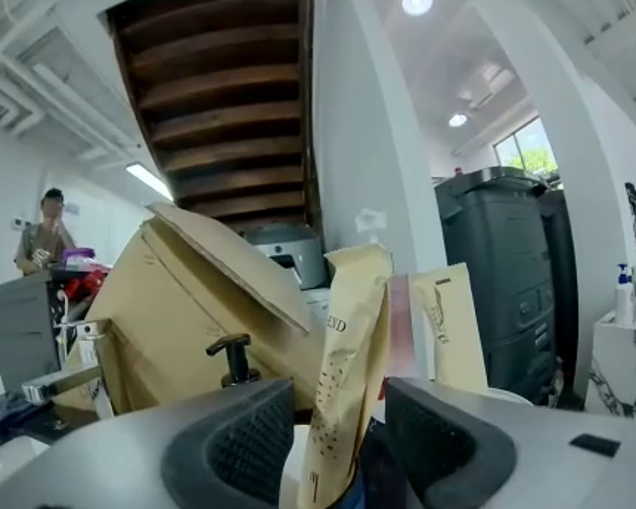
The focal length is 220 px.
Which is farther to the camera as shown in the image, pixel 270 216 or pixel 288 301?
pixel 270 216

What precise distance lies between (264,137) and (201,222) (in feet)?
5.47

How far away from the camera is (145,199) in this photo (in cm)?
267.0

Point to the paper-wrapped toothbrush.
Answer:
(344, 369)

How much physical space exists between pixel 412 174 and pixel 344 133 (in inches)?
26.60

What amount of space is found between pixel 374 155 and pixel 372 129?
95 millimetres

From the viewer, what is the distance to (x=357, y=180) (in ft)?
3.16

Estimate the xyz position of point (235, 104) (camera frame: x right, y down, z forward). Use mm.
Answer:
(-625, -1117, 1462)

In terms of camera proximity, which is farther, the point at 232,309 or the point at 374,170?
the point at 374,170

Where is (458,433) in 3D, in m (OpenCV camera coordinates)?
(0.047, 0.061, 0.053)

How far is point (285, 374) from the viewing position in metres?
0.29

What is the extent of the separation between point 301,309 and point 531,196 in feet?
3.25

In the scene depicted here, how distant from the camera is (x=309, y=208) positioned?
2209mm

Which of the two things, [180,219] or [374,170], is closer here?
[180,219]

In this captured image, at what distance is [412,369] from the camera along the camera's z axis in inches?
8.72

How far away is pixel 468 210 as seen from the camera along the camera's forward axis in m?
0.64

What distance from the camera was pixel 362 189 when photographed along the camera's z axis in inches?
36.37

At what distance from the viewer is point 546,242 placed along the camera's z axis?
662mm
